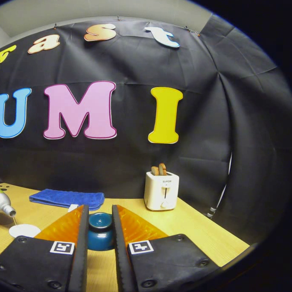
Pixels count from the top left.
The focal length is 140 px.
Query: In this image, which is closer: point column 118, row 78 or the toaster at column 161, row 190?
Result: the toaster at column 161, row 190
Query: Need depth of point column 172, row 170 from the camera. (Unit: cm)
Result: 62.0 centimetres
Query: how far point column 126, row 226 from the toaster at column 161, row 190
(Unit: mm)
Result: 377 millimetres
